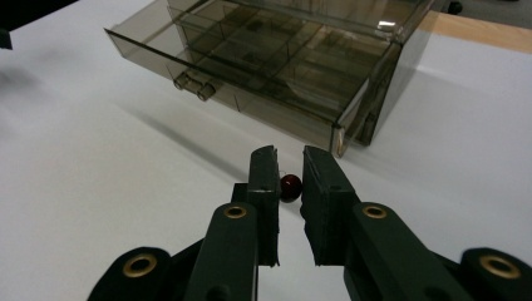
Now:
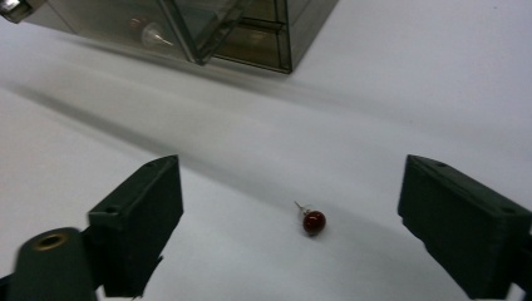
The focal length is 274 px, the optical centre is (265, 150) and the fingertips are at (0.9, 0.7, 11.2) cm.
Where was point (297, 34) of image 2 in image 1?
[380, 121]
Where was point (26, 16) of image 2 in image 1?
[211, 95]
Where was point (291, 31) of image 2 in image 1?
[378, 120]
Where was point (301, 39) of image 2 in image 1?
[380, 123]
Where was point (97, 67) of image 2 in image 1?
[209, 110]
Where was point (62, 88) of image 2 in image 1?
[181, 124]
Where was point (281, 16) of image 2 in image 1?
[374, 111]
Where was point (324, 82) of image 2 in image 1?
[393, 157]
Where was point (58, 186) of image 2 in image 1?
[188, 206]
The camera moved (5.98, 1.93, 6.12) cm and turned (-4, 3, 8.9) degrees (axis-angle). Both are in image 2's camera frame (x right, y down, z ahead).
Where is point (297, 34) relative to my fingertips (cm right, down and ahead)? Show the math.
Same point in image 1: (380, 121)
Lens distortion: small
Without the rotation = (380, 121) rotated by (4, -3, -8.9) degrees = (358, 86)
Parallax in x = 358 − 297 = 61 px
Pixels from centre = 358 − 265 = 93 px
Depth = (focal length × move right − pixels from centre × move ahead) / parallax = (274 × 5.98 − 93 × 6.12) / 61 = (1638.52 − 569.16) / 61 = 1069.36 / 61 = 17.5 cm
Right of the camera = (x − centre x) × depth / focal length = (297 − 265) × 17.5 / 274 = 2.0 cm
Down from the camera = (y − centre y) × depth / focal length = (34 − 150) × 17.5 / 274 = -7.4 cm
Offset = (right, down, depth) − fingertips = (2.0, -7.4, 17.5) − (0.9, 0.7, 11.2) = (1.1, -8.1, 6.3) cm
Would closing now pinch that exact spot? no
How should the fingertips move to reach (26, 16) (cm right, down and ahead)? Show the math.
Same point in image 1: (211, 95)
Lens distortion: small
Without the rotation = (211, 95) rotated by (4, -3, -8.9) degrees = (185, 85)
Parallax in x = 185 − 26 = 159 px
Pixels from centre = 185 − 265 = -80 px
Depth = (focal length × move right − pixels from centre × move ahead) / parallax = (274 × 5.98 − (-80) × 6.12) / 159 = (1638.52 − (-489.6)) / 159 = 2128.12 / 159 = 13.4 cm
Right of the camera = (x − centre x) × depth / focal length = (26 − 265) × 13.4 / 274 = -11.7 cm
Down from the camera = (y − centre y) × depth / focal length = (16 − 150) × 13.4 / 274 = -6.6 cm
Offset = (right, down, depth) − fingertips = (-11.7, -6.6, 13.4) − (0.9, 0.7, 11.2) = (-12.6, -7.3, 2.2) cm
Would closing now pinch that exact spot? no
